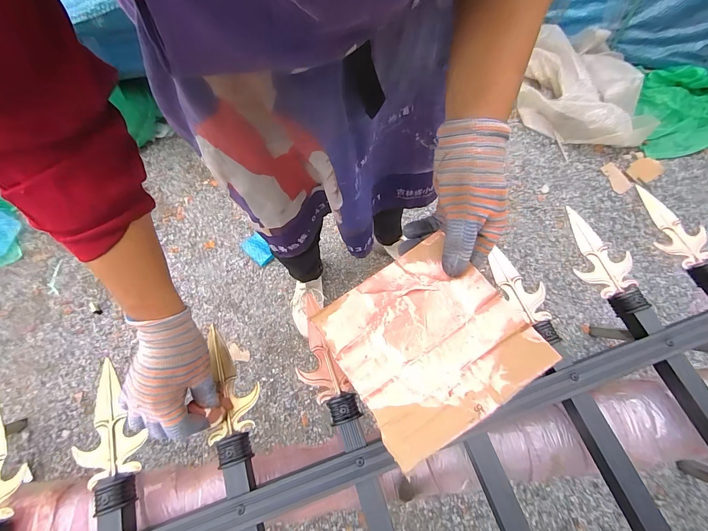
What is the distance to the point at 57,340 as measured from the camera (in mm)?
1050

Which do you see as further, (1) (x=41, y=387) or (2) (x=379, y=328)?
(1) (x=41, y=387)

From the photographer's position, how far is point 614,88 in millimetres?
1260

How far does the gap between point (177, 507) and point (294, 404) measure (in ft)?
1.939

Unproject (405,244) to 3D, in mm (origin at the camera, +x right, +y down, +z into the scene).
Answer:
(52, -21, 332)

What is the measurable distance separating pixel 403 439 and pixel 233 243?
1034 mm

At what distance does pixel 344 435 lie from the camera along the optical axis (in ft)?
1.266

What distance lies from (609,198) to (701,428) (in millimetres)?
1054

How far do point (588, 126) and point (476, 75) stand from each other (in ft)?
4.238

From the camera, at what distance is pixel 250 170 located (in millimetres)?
428

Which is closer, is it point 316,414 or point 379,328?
point 379,328

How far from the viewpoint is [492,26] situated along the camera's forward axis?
251 millimetres

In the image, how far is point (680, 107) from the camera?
1229 mm

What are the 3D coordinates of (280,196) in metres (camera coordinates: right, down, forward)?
(-0.109, -0.102, 0.493)

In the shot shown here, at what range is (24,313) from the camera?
1.097 meters

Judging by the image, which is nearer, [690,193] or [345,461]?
[345,461]

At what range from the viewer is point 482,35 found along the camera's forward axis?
256 millimetres

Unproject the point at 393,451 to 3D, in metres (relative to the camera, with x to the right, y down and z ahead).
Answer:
(0.033, 0.154, 0.273)

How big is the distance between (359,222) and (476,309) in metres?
0.241

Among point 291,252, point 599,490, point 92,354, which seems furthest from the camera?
point 92,354

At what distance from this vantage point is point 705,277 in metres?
0.472

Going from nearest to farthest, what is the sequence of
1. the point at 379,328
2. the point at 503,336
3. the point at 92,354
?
the point at 503,336 → the point at 379,328 → the point at 92,354

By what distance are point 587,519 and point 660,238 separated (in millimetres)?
924
